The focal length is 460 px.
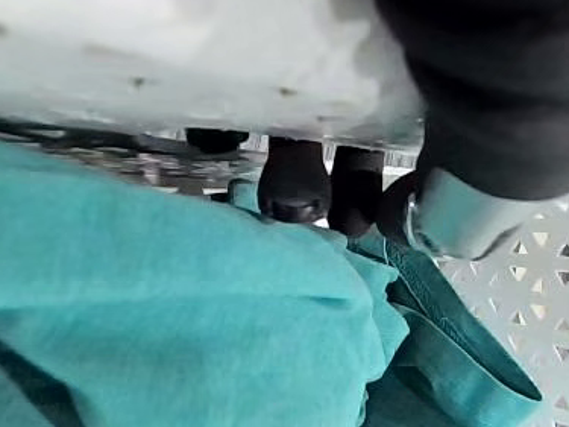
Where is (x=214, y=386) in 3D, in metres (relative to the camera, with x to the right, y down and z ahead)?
(-0.013, 0.033, 0.090)

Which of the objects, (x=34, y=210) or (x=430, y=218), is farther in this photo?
(x=430, y=218)

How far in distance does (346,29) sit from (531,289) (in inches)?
6.16

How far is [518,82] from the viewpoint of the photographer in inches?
2.07

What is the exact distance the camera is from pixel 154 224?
0.081m

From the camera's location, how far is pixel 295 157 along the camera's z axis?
11.4 cm

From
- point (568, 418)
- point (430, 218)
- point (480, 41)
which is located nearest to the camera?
point (480, 41)

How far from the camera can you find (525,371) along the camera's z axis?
0.603 ft

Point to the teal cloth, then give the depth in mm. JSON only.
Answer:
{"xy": [76, 342], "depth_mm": 80}

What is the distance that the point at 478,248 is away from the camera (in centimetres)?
9.7

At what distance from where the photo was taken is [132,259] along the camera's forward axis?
78mm

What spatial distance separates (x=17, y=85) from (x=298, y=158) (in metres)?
0.064

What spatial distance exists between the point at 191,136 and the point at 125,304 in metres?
0.041

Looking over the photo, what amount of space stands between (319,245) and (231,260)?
28 millimetres

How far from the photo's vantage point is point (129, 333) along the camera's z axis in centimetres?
8.3

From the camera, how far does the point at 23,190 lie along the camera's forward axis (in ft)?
0.232

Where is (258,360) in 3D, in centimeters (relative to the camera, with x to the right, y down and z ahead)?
(-0.5, 2.9, 9.6)

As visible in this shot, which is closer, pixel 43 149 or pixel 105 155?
pixel 43 149
